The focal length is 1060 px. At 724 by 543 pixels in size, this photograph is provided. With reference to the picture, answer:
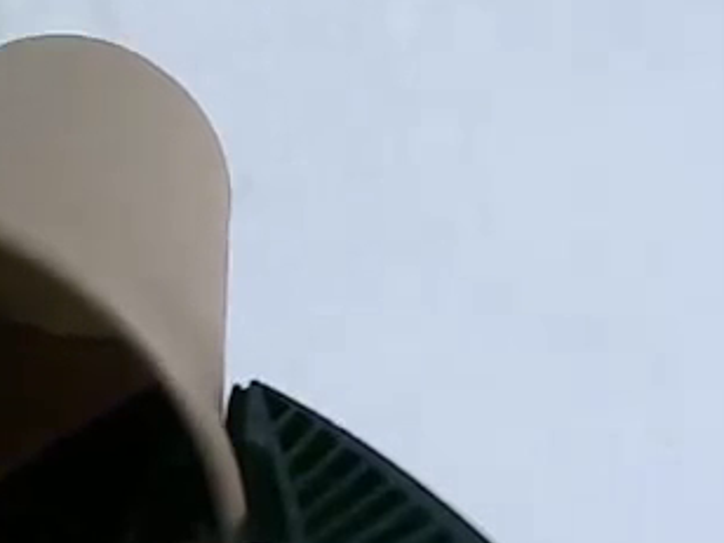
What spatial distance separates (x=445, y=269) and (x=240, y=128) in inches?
2.76

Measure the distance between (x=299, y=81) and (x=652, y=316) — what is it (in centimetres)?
14.1

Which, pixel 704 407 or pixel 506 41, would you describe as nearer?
pixel 506 41

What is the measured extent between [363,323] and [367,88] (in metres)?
0.06

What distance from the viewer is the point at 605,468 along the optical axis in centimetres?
32.0

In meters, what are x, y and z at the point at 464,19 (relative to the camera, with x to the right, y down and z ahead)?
(0.026, -0.063, 0.270)

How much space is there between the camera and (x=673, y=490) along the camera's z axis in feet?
1.11

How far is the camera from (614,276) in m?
0.31

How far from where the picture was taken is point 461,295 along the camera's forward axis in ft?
0.92

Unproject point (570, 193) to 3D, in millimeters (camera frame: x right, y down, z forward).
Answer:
(57, -21, 298)

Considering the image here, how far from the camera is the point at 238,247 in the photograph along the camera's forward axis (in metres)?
0.24

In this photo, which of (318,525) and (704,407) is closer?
(318,525)

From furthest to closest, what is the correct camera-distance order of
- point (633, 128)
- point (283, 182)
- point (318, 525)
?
1. point (633, 128)
2. point (283, 182)
3. point (318, 525)

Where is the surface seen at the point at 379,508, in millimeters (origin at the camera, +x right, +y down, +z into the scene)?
(2, 24, 109)

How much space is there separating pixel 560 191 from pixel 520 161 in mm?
17

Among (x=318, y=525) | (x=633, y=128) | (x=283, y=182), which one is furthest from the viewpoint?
(x=633, y=128)

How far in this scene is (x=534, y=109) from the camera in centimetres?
28.7

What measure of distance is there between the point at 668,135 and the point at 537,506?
0.12m

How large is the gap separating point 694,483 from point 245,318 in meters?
0.18

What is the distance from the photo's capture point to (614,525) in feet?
1.07

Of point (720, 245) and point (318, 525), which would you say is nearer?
point (318, 525)

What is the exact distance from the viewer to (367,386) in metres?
0.27

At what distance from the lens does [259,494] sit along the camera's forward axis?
0.384 ft
